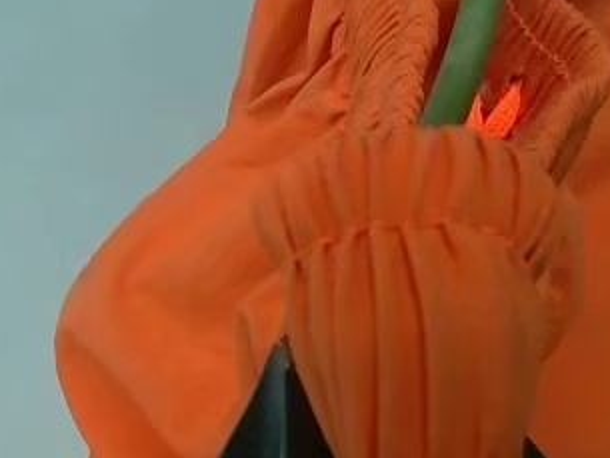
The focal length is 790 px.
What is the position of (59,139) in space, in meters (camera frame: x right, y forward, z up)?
(-0.120, 0.383, 0.044)

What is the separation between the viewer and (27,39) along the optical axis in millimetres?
445

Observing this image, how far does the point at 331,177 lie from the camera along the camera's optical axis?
0.221ft

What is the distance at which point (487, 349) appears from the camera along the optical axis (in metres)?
0.062

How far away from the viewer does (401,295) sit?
0.063 meters

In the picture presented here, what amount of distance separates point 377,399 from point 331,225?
0.015 m

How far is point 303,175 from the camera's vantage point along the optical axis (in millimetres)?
68

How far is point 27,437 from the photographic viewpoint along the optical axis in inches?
10.86

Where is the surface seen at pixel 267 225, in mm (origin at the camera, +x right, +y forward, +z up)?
(-3, 70, 0)

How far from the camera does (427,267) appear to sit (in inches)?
2.47

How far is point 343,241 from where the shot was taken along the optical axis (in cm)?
6.5

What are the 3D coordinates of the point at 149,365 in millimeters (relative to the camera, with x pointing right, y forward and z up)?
(-26, 130, -23)

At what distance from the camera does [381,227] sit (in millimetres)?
65
